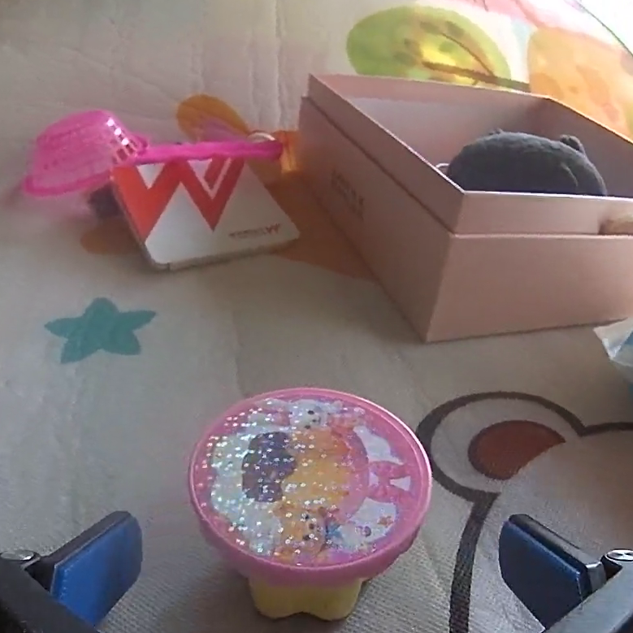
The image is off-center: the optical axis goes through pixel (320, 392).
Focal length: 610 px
Operator: What is the position of the glittery pink lid in cm, measured from the camera along the axes x right, y down, z forward?
Robot: (-0.2, 2.4, 13.4)
Operator: Hey, could you tell me where the black plush toy sits relative to the gripper camera? Give me x, y, z in cm, with the axes defined as x right, y down, z forward.
Robot: (9.7, -10.9, 28.6)
